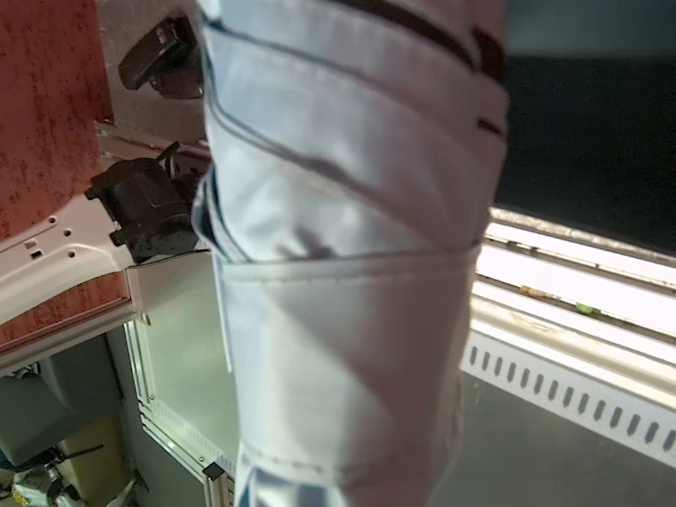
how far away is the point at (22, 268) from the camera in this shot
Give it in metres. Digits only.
0.378

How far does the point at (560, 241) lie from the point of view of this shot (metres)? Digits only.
0.330

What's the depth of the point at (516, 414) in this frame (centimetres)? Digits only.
38.1

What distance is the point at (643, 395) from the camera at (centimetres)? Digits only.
31.6

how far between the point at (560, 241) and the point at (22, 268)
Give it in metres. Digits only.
0.426

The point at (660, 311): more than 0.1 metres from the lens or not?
Yes.

